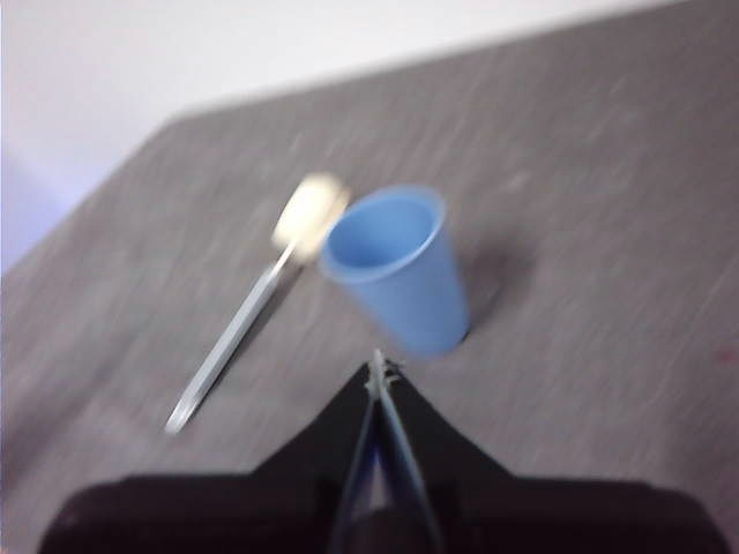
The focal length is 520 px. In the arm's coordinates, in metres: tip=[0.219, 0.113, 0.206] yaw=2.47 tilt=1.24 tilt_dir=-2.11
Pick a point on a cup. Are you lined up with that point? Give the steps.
Cup: pixel (397, 267)
Where the gripper would land, going straight down: below the picture
Offset right in the picture ≈ -0.020 m
Offset up in the picture ≈ 0.144 m
Picture right, in the arm's axes = (cos(yaw), sin(yaw)) = (cos(2.47), sin(2.47)) = (-0.783, 0.622)
Picture up, in the arm's axes = (-sin(yaw), cos(yaw)) = (-0.622, -0.783)
Move = offset right * picture right + offset up * picture up = -0.020 * (-0.783, 0.622) + 0.144 * (-0.622, -0.783) = (-0.074, -0.125) m
New position = tip + move = (0.219, 0.113) + (-0.074, -0.125) = (0.145, -0.012) m
Distance to move = sqrt((-0.074)^2 + (-0.125)^2) = 0.145 m
Lined up (within 0.02 m)? 0.145 >= 0.02, so no
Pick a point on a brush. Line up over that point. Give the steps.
Brush: pixel (255, 309)
Where the gripper would land, going straight down: below the picture
Offset right in the picture ≈ -0.192 m
Offset up in the picture ≈ 0.259 m
Picture right, in the arm's axes = (cos(yaw), sin(yaw)) = (cos(2.47), sin(2.47)) = (-0.783, 0.622)
Picture up, in the arm's axes = (-sin(yaw), cos(yaw)) = (-0.622, -0.783)
Move = offset right * picture right + offset up * picture up = -0.192 * (-0.783, 0.622) + 0.259 * (-0.622, -0.783) = (-0.011, -0.322) m
New position = tip + move = (0.219, 0.113) + (-0.011, -0.322) = (0.208, -0.209) m
Distance to move = sqrt((-0.011)^2 + (-0.322)^2) = 0.322 m
Lined up before the move (within 0.02 m)? 0.322 >= 0.02, so no
